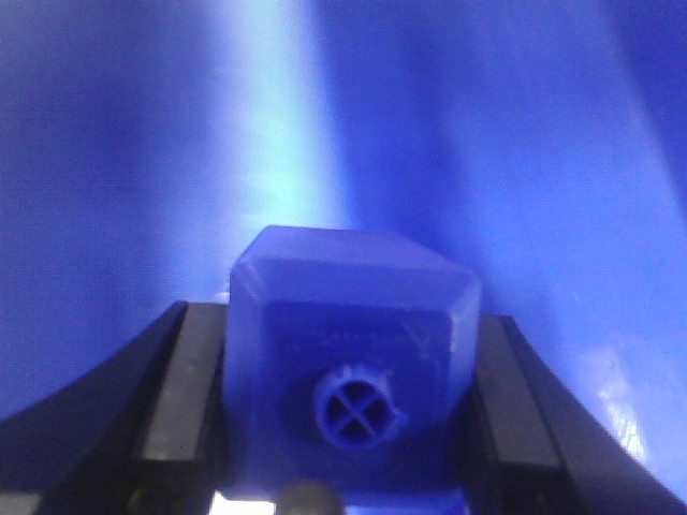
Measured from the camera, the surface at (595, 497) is 6.1 cm away.
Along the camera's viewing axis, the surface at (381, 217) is 29.3 cm out.
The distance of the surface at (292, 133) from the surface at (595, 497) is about 26.7 cm.
